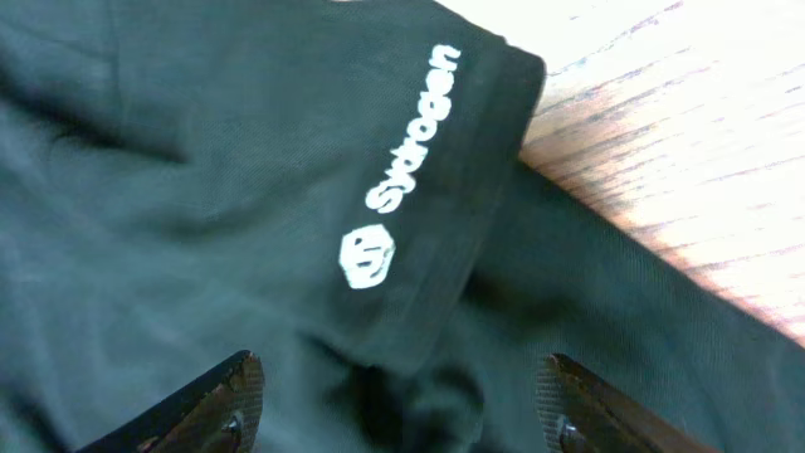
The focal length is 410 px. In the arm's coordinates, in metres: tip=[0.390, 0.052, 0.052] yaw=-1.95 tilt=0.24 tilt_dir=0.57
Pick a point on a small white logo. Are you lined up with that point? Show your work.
Small white logo: at (367, 244)
Where the gripper would land: (428, 281)
Offset right in the picture ≈ -0.022 m
Offset up in the picture ≈ 0.012 m
Picture right, in the arm's axes = (cos(yaw), sin(yaw)) = (cos(-1.95), sin(-1.95)) = (-0.370, -0.929)
Picture up, in the arm's axes = (-sin(yaw), cos(yaw)) = (0.929, -0.370)
Move = offset right · picture right + offset up · picture up = -0.022 · (-0.370, -0.929) + 0.012 · (0.929, -0.370) = (0.019, 0.016) m
Target = tip + move = (0.390, 0.052) + (0.019, 0.016) = (0.409, 0.068) m
Length of the move = √(0.019² + 0.016²) = 0.025 m
Lined up (within 0.02 m)? 0.025 ≥ 0.02, so no
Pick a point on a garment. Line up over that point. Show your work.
Garment: at (244, 137)
Where the gripper would land: (428, 281)
Offset right in the picture ≈ -0.071 m
Offset up in the picture ≈ 0.047 m
Picture right, in the arm's axes = (cos(yaw), sin(yaw)) = (cos(-1.95), sin(-1.95)) = (-0.370, -0.929)
Picture up, in the arm's axes = (-sin(yaw), cos(yaw)) = (0.929, -0.370)
Move = offset right · picture right + offset up · picture up = -0.071 · (-0.370, -0.929) + 0.047 · (0.929, -0.370) = (0.070, 0.049) m
Target = tip + move = (0.390, 0.052) + (0.070, 0.049) = (0.460, 0.101) m
Length of the move = √(0.070² + 0.049²) = 0.085 m
Lined up before the move (within 0.02 m)? 0.085 ≥ 0.02, so no
